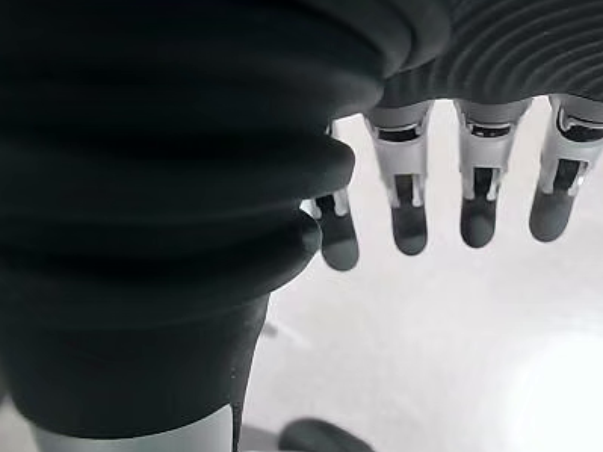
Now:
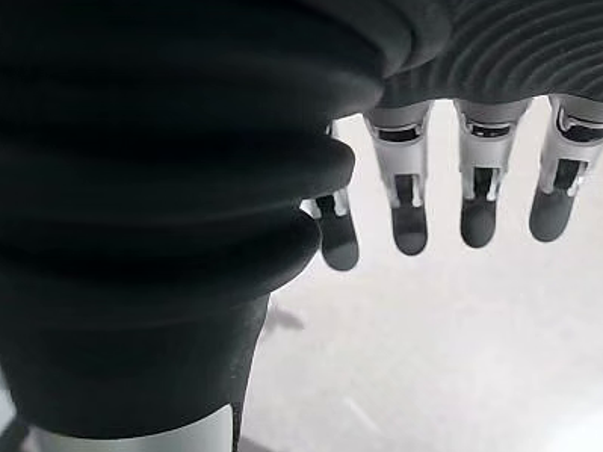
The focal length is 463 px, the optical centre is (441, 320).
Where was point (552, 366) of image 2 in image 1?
[485, 273]
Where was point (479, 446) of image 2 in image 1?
[423, 363]
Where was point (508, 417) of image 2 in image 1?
[448, 330]
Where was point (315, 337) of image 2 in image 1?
hidden
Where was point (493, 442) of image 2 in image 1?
[436, 356]
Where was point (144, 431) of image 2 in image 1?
on the gripper
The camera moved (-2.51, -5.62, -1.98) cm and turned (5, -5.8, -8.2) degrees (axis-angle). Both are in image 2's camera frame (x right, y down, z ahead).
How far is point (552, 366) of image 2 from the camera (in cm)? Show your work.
In image 1: (485, 273)
Lens distortion: small
Corrected for the turn = (485, 273) rotated by (-5, 5.8, 8.2) degrees = (536, 323)
Disparity in y = 323 - 366 = -43 px
Pixels from centre = 323 - 320 = 3 px
Depth = (focal length * move down - pixels from centre * move ahead) / disparity = (463 * (-5.62) - 3 * (-1.98)) / (-43) = (-2602.06 - (-5.94)) / (-43) = -2596.12 / (-43) = 60.4 cm
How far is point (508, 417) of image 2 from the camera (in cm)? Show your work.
In image 1: (448, 330)
Lens distortion: small
Corrected for the turn = (448, 330) rotated by (-5, 5.8, 8.2) degrees = (491, 375)
Disparity in y = 375 - 417 = -42 px
Pixels from centre = 375 - 320 = 55 px
Depth = (focal length * move down - pixels from centre * move ahead) / disparity = (463 * (-5.62) - 55 * (-1.98)) / (-42) = (-2602.06 - (-108.9)) / (-42) = -2493.16 / (-42) = 59.4 cm
